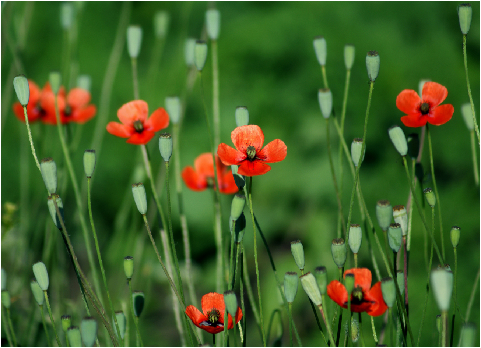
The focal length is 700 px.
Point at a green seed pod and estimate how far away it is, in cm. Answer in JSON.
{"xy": [49, 174], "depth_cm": 36.3}
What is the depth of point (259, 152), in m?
0.406
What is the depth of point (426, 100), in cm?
41.1
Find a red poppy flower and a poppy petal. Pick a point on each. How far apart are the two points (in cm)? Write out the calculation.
Red poppy flower: at (251, 151), depth ≈ 40.2 cm
Poppy petal: at (248, 137), depth ≈ 40.5 cm
Offset across the image ≈ 0.8 cm
Depth offset = 40.5 - 40.2 = 0.3 cm
Distance = √(offset across the image² + depth offset²) = √(0.8² + 0.3²) = 0.9 cm
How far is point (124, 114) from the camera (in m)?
0.445
